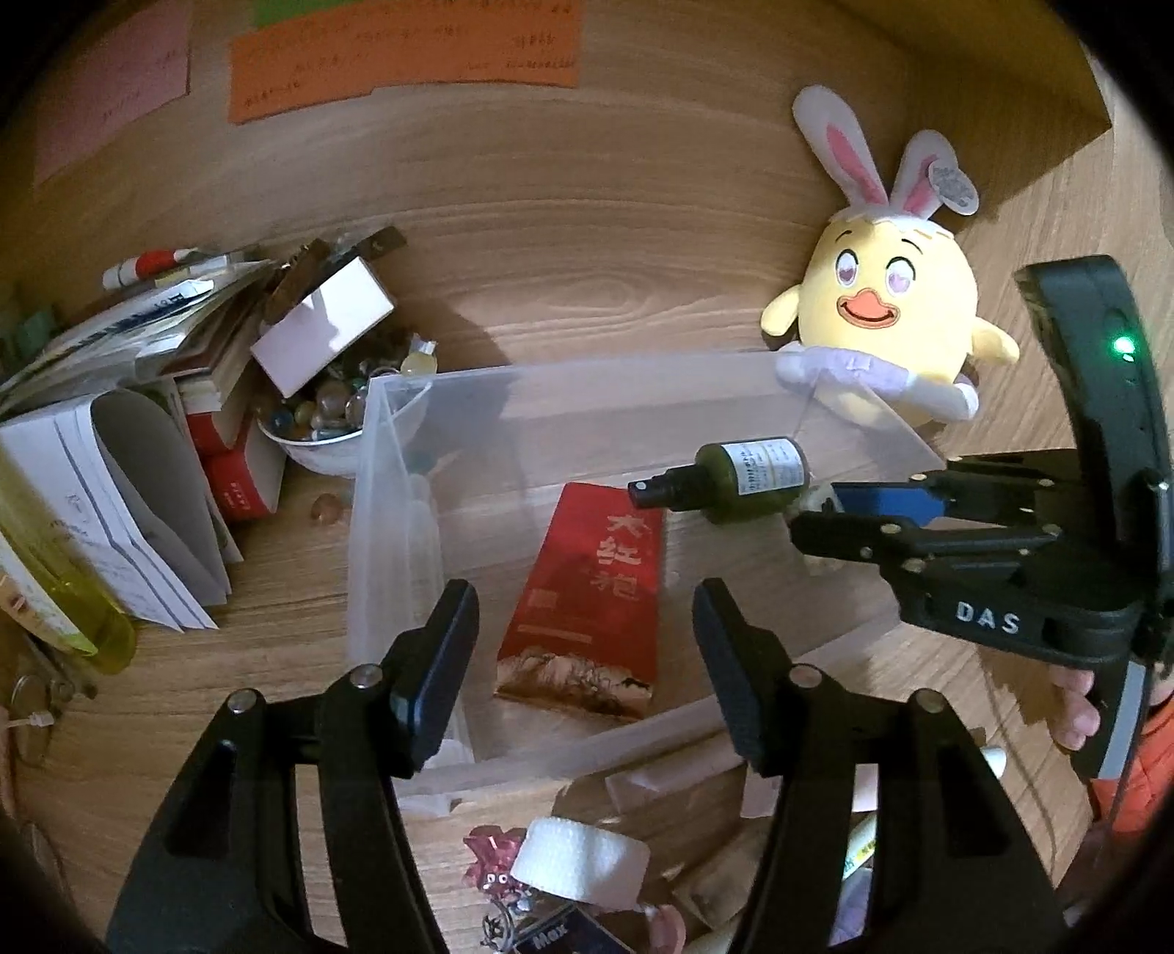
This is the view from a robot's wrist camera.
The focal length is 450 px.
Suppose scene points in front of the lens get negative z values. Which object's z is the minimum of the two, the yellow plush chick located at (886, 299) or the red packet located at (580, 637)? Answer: The yellow plush chick.
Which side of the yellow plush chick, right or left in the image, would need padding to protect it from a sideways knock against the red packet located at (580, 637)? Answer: Left.
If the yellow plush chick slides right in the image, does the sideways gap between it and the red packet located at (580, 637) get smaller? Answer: No.
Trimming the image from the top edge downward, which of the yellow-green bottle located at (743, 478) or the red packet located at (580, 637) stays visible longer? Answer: The red packet.
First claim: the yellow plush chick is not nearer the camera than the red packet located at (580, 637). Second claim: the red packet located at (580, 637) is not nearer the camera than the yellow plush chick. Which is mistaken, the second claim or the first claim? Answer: The second claim.
